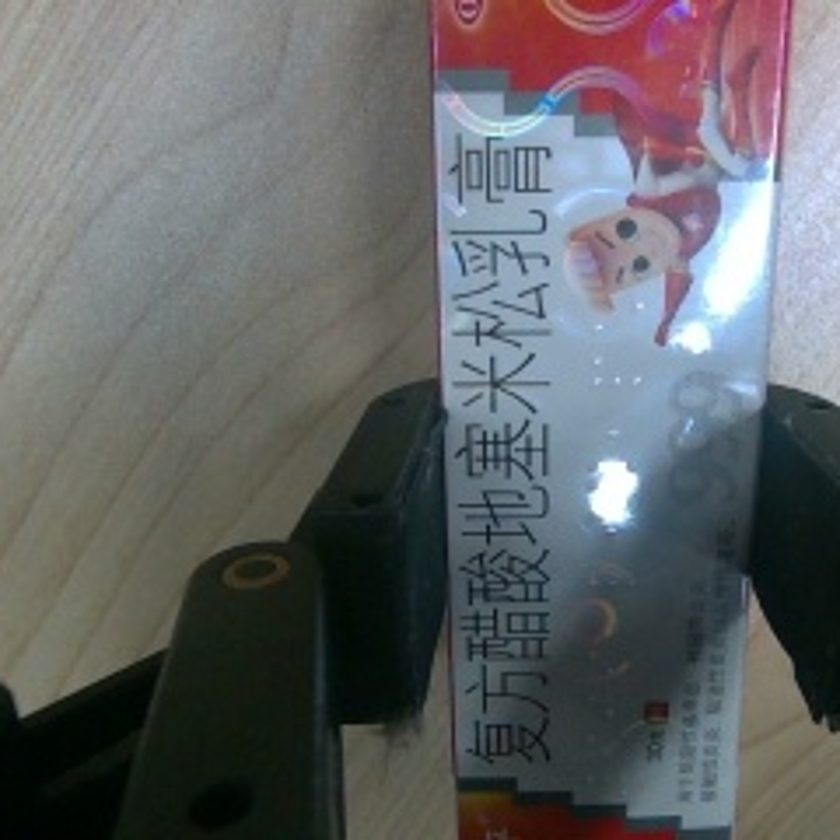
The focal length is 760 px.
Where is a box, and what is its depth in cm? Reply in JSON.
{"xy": [607, 99], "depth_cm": 7.4}
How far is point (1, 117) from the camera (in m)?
0.103
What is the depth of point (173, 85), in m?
0.102
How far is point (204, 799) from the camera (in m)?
0.049
